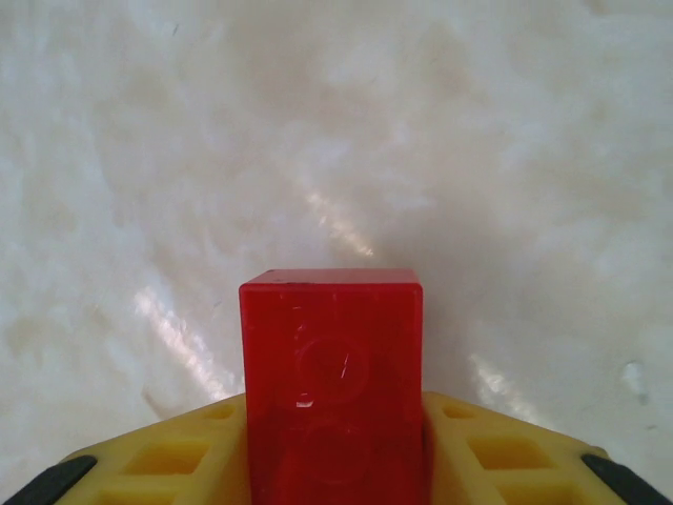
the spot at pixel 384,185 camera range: 5.0 inches
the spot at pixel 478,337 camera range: 4.7 inches
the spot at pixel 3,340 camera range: 5.5 inches
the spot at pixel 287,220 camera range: 5.1 inches
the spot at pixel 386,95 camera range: 5.0 inches
